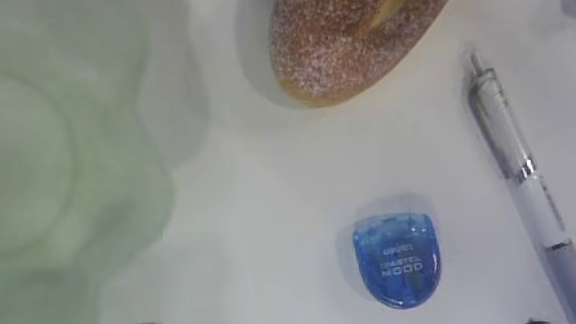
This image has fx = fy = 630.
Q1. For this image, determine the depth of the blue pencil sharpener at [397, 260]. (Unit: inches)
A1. Roughly 10.8 inches

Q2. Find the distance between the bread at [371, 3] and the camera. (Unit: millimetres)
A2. Roughly 241 millimetres

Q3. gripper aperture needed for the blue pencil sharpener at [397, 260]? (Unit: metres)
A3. Roughly 0.036 metres

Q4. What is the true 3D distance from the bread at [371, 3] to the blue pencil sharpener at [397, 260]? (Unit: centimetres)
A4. Roughly 10.6 centimetres

